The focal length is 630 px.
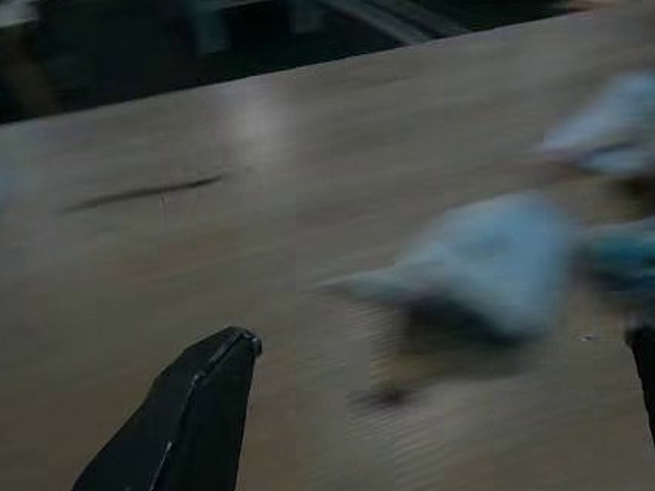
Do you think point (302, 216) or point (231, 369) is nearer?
point (231, 369)

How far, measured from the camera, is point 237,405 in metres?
0.100

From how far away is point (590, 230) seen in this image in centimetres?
31.1

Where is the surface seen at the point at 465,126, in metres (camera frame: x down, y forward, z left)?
(-0.081, 0.429, -0.095)

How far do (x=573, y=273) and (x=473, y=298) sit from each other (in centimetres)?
6.3

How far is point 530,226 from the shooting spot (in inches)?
11.29

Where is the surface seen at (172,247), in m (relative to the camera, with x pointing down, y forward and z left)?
(0.001, 0.344, 0.079)

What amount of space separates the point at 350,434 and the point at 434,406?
3.2cm

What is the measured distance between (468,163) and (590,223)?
9.3 centimetres

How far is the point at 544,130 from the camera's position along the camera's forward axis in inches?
16.05

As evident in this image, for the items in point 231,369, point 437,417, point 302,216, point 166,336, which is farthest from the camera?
point 302,216

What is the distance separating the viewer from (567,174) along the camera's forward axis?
1.173 feet

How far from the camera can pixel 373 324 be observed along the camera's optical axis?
269 millimetres

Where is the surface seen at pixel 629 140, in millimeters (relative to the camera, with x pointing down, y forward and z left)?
(-65, 373, -185)

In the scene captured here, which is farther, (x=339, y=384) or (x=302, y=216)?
(x=302, y=216)

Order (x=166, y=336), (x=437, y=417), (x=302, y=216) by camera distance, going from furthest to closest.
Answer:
(x=302, y=216), (x=166, y=336), (x=437, y=417)

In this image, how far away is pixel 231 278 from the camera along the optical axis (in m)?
0.312

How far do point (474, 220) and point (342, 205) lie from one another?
0.304ft

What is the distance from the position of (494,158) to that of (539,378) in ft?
0.615

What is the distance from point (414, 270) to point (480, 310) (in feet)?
0.114

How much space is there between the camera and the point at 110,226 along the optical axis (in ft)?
1.210

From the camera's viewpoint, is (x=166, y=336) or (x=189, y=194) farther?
(x=189, y=194)

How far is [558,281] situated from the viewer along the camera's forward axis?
271 mm
